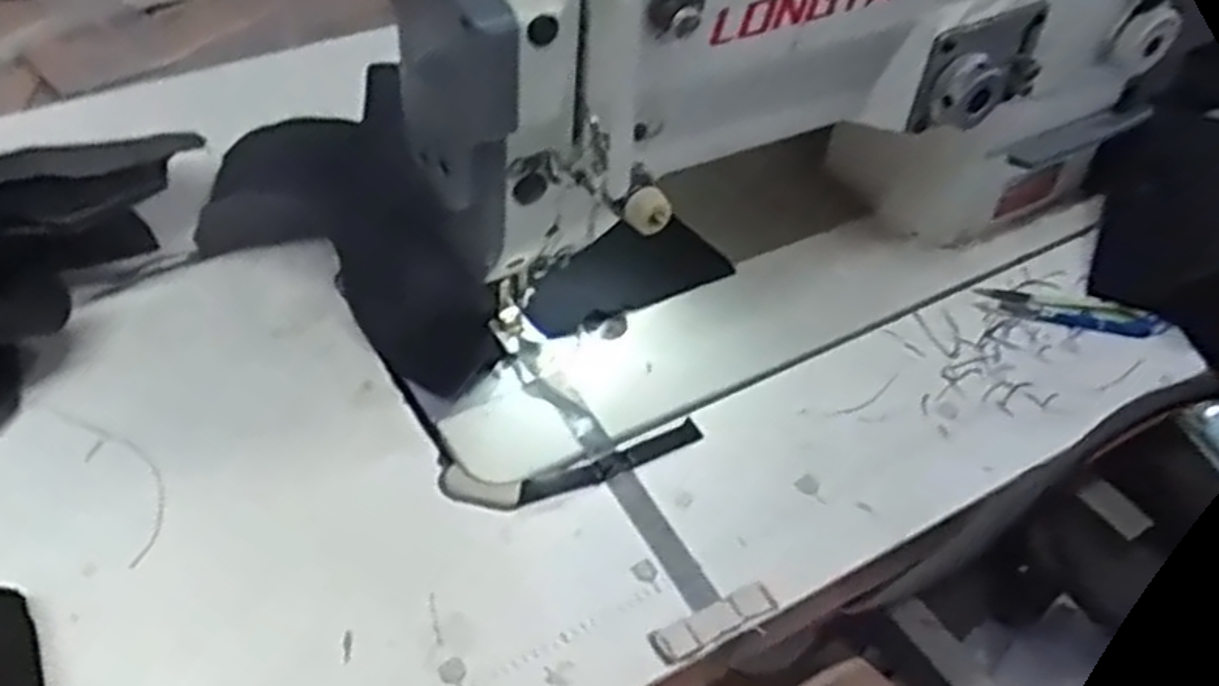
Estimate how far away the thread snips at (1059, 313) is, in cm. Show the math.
Edge pixels: (980, 294), (1167, 325)
Physical span ≈ 11.3 cm
Apparent span = √((1167 - 980)² + (325 - 294)²) = 190 px
Focal length ≈ 1060 px
Depth = focal length · physical span / apparent span = 1060 · 11.3 / 190 = 63.0 cm
